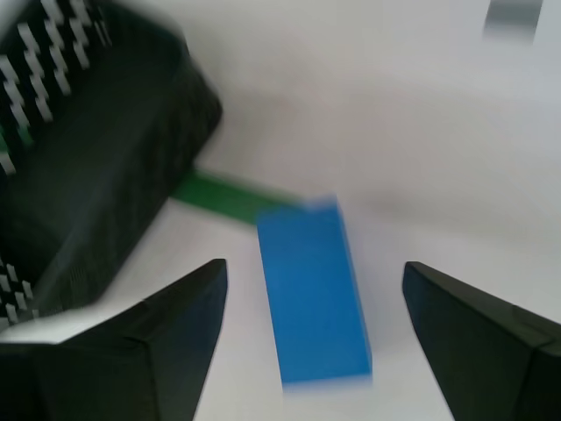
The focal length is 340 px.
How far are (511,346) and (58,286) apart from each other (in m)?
0.189

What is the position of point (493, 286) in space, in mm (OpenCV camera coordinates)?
(106, 38, 172)

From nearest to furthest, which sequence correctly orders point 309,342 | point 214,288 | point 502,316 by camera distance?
point 502,316, point 214,288, point 309,342

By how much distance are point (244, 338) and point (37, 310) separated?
10.6 cm

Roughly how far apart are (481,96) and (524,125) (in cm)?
2.7

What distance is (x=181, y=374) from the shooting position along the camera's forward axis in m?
0.072

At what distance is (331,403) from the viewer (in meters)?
0.181

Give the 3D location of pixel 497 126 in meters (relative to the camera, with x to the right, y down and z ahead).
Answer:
(0.114, -0.046, 0.181)

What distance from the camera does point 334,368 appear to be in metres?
0.142

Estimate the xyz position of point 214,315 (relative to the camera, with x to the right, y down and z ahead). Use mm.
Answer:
(-20, 28, 92)

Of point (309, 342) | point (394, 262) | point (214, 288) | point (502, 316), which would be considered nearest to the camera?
point (502, 316)

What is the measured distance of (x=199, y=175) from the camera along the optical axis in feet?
0.708

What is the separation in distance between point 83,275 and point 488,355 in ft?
0.606

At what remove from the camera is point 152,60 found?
235 mm

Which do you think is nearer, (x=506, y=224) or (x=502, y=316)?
(x=502, y=316)

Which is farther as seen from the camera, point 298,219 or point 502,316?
point 298,219

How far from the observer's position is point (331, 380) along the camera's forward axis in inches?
5.57

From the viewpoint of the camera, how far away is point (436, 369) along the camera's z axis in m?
0.086

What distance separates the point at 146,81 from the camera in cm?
23.4

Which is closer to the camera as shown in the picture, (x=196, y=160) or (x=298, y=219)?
(x=298, y=219)

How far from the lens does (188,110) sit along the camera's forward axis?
180mm

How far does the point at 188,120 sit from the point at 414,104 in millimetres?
127

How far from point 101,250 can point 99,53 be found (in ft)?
0.518
